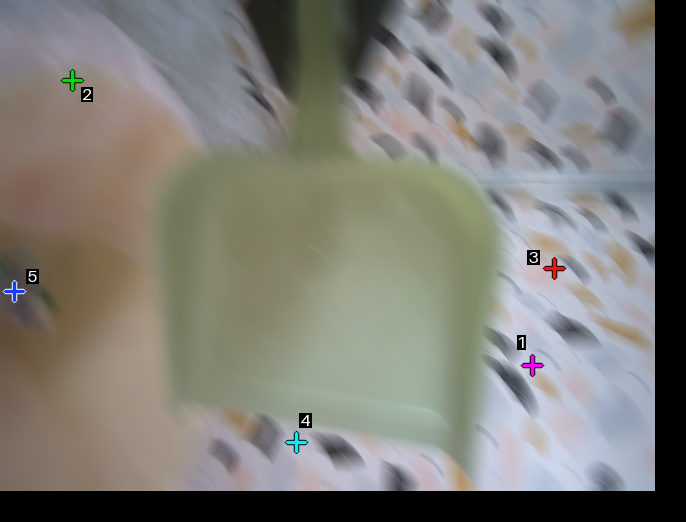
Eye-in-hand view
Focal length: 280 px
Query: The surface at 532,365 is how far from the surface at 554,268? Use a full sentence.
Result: distance from the surface at 554,268 to the surface at 532,365 is roughly 17.2 centimeters
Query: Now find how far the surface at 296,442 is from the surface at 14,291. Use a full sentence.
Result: The straight-line distance between the surface at 14,291 and the surface at 296,442 is 34.8 centimeters.
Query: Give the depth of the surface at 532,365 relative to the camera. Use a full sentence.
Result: The distance from the camera to the surface at 532,365 comes out to 38.5 centimeters.
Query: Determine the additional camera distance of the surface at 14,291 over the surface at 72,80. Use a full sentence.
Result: The depth of the surface at 14,291 exceeds that of the surface at 72,80 by 11.6 centimeters.
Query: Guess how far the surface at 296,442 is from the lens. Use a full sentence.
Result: The camera sees the surface at 296,442 at a depth of 39.1 centimeters.
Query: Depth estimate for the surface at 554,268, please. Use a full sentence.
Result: Seen from the camera, the surface at 554,268 lies at a depth of 46.4 centimeters.
